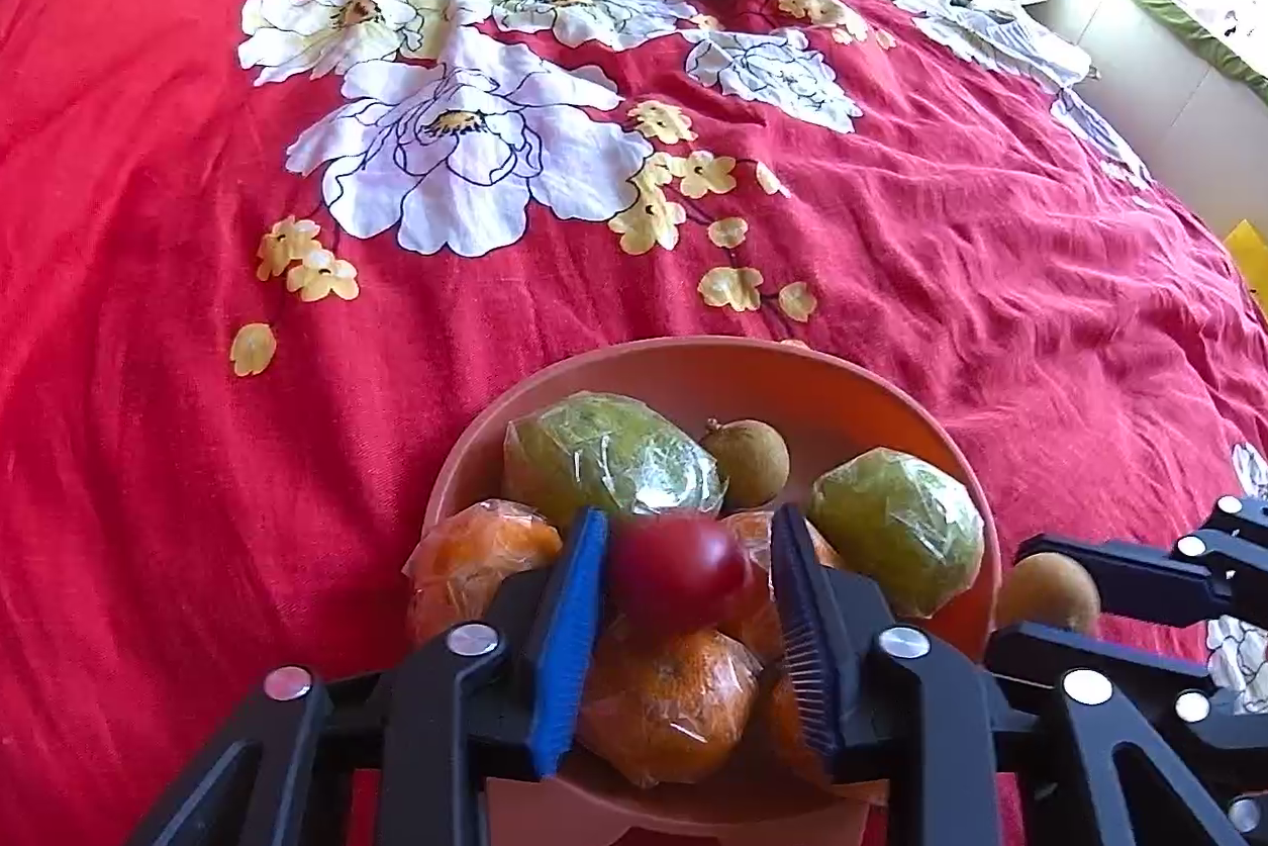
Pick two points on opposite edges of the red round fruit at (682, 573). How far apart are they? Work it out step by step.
Physical size ≈ 2.5 cm
Endpoints: (682, 513), (682, 633)
Size in the image = 633 - 513 = 120 px
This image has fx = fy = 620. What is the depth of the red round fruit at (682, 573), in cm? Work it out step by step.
Distance = focal length · physical size / size in the image = 620 · 2.5 / 120 = 12.9 cm
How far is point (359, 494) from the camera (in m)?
0.140
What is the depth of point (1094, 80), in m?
1.379
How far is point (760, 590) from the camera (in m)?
0.132
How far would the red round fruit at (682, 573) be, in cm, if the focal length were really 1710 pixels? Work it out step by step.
Distance = focal length · physical size / size in the image = 1710 · 2.5 / 120 = 35.6 cm
